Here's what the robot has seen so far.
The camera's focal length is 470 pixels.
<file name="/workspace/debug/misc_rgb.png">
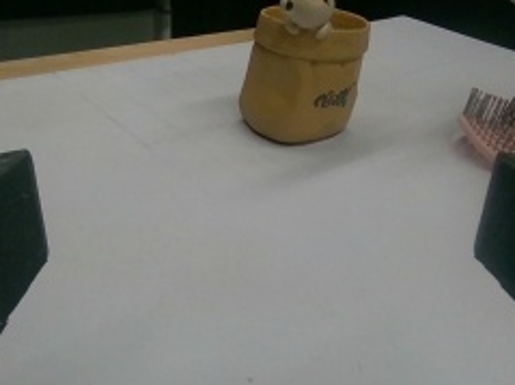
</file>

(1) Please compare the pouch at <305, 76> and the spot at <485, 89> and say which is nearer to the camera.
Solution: pouch at <305, 76>
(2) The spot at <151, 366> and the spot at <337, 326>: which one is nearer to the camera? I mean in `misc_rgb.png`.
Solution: spot at <151, 366>
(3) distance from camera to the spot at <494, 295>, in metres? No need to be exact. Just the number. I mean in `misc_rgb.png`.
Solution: 0.22
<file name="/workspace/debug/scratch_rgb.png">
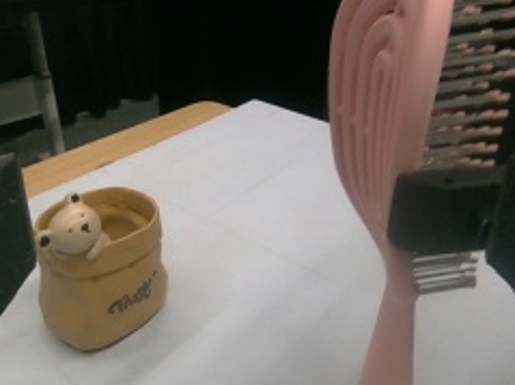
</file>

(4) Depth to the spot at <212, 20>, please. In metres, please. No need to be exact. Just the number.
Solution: 1.50
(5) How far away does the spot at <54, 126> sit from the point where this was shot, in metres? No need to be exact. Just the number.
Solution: 1.79
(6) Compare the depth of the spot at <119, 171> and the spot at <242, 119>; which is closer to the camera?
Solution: spot at <119, 171>
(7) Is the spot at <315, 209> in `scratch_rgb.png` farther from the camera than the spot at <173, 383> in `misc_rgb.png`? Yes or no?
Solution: Yes
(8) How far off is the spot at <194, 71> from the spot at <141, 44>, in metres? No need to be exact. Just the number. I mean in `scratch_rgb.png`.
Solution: 1.06
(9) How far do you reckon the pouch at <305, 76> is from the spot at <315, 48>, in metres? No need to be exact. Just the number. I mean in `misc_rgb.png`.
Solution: 0.02
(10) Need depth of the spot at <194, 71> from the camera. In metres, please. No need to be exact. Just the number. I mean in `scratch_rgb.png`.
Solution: 1.58
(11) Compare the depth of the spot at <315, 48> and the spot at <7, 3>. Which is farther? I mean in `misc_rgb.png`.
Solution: spot at <7, 3>
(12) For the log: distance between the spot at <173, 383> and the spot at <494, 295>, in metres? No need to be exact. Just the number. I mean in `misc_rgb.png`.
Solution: 0.15
